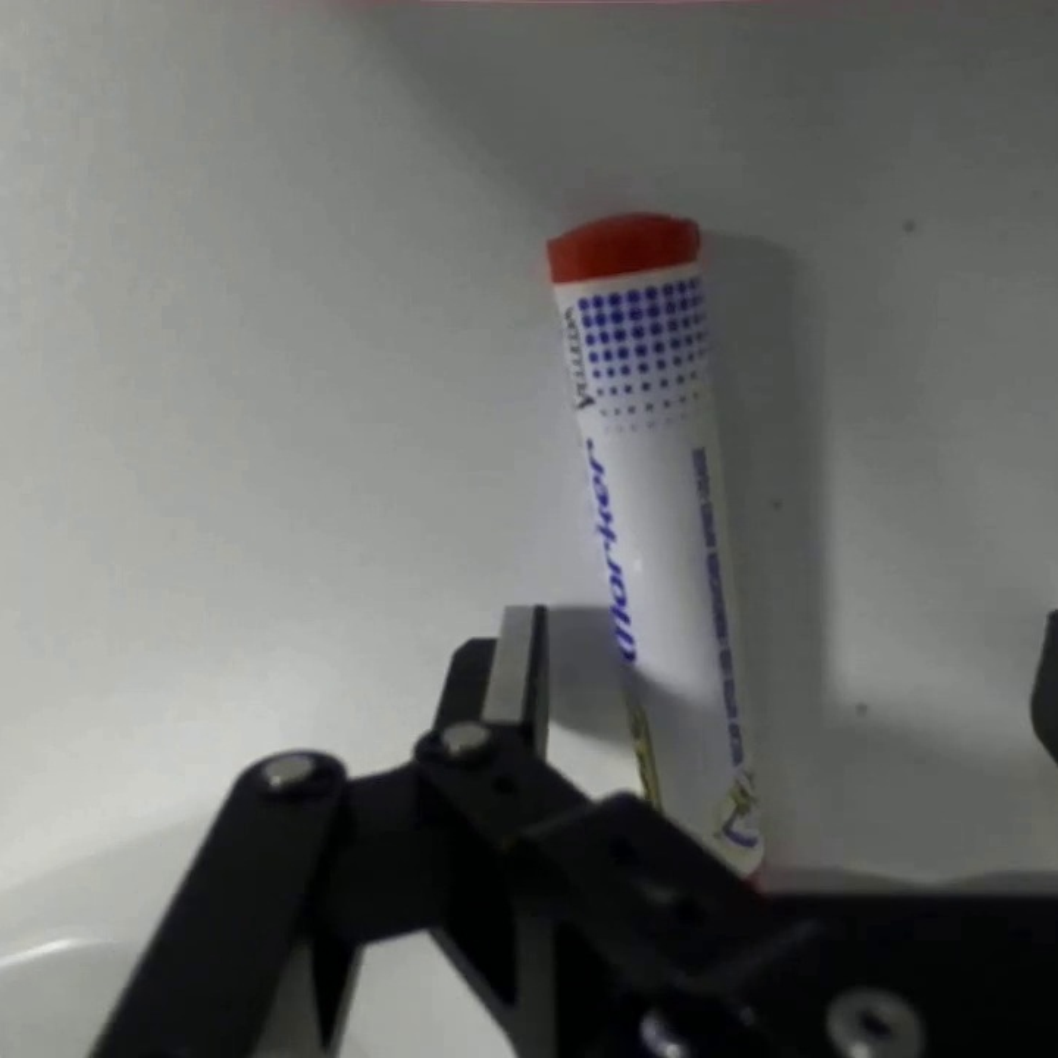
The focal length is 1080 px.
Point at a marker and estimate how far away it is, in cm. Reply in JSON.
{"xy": [625, 262], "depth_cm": 14.4}
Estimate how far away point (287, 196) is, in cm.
15.6
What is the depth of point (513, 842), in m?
0.102
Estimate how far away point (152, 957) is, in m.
0.088
